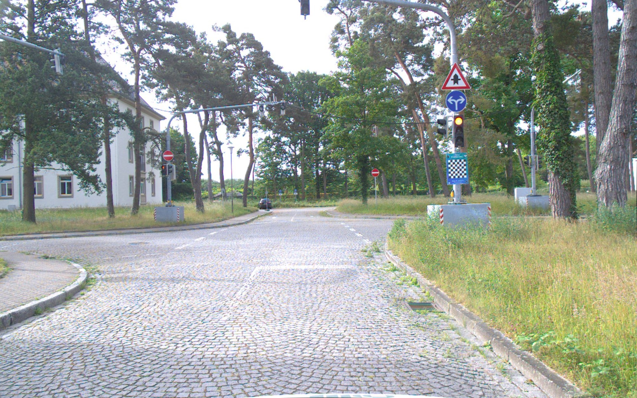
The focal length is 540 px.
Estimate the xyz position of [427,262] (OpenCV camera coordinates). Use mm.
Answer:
(1993, 1226, 10259)

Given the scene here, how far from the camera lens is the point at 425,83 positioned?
43.6 m

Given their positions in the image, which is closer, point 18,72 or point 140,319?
point 140,319

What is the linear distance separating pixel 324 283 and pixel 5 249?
628 inches

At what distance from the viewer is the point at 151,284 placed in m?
10.1

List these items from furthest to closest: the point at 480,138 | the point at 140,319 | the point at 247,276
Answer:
1. the point at 480,138
2. the point at 247,276
3. the point at 140,319

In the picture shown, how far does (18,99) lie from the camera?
87.4ft

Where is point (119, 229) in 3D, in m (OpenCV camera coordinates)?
(-10.83, 1.68, 28.47)

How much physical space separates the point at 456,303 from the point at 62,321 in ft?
18.0

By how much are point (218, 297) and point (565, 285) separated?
4977 mm

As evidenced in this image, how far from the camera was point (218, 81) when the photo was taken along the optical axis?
116 feet

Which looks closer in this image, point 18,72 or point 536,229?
point 536,229

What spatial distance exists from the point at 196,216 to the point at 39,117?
40.4ft

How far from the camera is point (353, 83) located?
1784 inches

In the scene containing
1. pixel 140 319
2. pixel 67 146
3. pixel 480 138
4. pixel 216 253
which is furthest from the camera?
pixel 480 138

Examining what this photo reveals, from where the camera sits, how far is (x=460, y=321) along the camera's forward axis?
276 inches

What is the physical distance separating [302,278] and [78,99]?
75.7 feet

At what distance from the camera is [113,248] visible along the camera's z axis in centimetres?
1841

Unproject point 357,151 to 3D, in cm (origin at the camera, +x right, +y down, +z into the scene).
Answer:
(272, -335, 4253)

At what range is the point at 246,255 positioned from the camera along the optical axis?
1433cm

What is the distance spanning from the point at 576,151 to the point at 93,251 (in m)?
15.6

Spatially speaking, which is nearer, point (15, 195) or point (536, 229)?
point (536, 229)

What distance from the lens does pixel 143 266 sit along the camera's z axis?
44.0 ft
